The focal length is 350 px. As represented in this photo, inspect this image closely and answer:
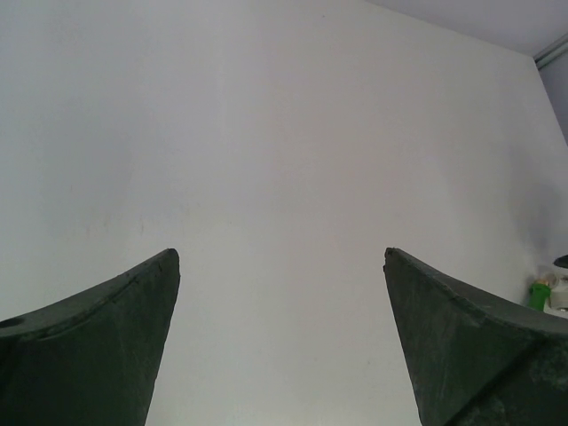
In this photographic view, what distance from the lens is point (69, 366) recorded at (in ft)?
0.24

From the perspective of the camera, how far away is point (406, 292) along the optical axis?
124 mm

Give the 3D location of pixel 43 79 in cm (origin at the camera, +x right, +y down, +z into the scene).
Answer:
(-25.6, -14.1, 35.9)

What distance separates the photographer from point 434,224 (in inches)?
20.07

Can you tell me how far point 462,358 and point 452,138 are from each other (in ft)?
1.92

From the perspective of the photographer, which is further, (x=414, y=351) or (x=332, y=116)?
(x=332, y=116)

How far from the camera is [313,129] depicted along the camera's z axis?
0.48 meters

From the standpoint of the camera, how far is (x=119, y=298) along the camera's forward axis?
3.78 inches

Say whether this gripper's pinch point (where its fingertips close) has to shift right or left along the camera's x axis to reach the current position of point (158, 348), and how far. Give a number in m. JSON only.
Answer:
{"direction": "left", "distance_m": 0.044}

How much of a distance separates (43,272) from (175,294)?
0.24 m

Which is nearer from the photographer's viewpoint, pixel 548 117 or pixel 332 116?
pixel 332 116

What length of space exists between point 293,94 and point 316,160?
0.10 metres

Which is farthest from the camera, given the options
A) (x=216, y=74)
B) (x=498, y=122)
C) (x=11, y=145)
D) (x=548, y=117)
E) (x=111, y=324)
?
(x=548, y=117)

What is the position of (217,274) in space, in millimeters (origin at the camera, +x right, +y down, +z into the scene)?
(-73, 64, 365)

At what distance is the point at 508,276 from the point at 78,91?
642 millimetres

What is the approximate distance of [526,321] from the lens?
7.2cm

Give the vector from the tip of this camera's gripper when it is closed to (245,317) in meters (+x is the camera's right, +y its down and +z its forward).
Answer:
(-0.041, 0.090, 0.213)

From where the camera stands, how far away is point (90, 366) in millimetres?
82

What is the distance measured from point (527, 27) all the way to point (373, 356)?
2.619 feet

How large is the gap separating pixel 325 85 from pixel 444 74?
0.926 feet

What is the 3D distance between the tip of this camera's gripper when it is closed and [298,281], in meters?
0.26

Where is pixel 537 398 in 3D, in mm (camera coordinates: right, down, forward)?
(45, 33, 62)

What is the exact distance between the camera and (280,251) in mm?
401

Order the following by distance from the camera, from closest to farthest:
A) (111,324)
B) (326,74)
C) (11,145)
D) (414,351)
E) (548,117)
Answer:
1. (111,324)
2. (414,351)
3. (11,145)
4. (326,74)
5. (548,117)

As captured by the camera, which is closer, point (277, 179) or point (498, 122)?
point (277, 179)

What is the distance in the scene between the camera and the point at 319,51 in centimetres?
53.0

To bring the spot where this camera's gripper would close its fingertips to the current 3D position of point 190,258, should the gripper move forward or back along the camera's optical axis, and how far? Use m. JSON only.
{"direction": "forward", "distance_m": 0.210}
